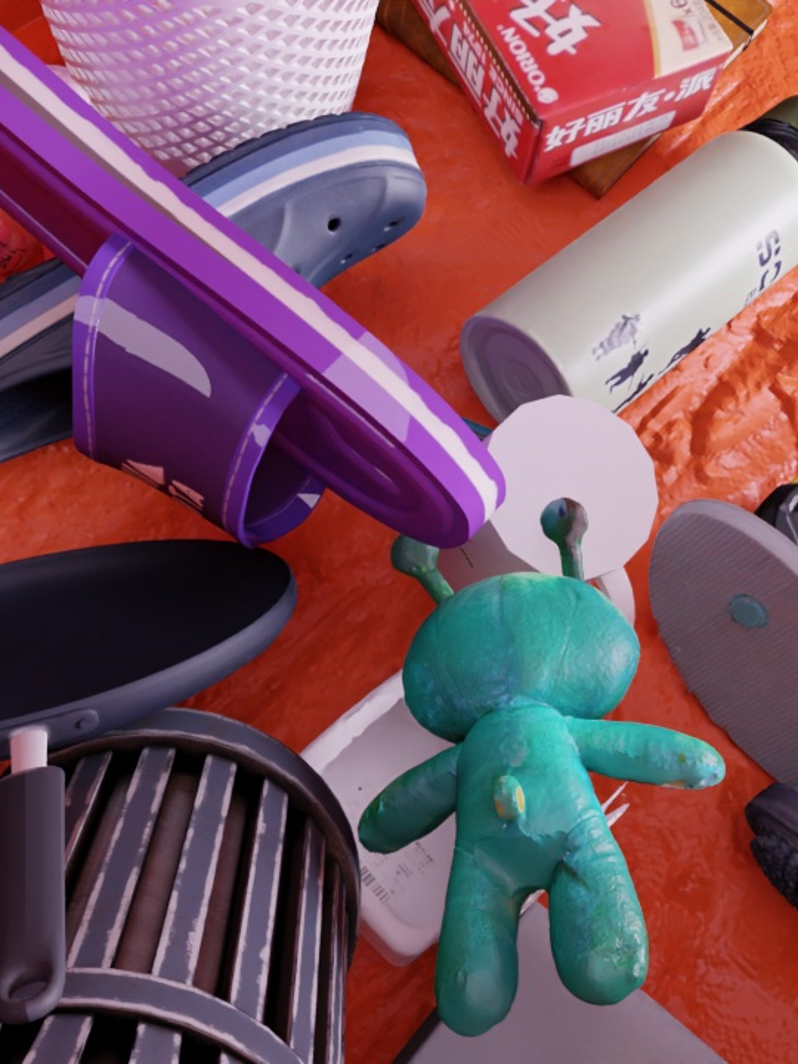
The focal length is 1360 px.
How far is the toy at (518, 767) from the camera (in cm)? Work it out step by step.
Edge pixels: (576, 502), (576, 998)
Real size: about 16.9 cm
Size in pixels = 998 - 502 = 496 px
Depth = focal length * real size / size in pixels = 1360 * 16.9 / 496 = 46.3 cm
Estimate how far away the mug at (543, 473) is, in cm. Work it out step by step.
Edge pixels: (520, 406), (632, 622)
Real size: about 10.3 cm
Size in pixels = sqrt((632 - 520)^2 + (622 - 406)^2) = 243 px
Depth = focal length * real size / size in pixels = 1360 * 10.3 / 243 = 57.6 cm
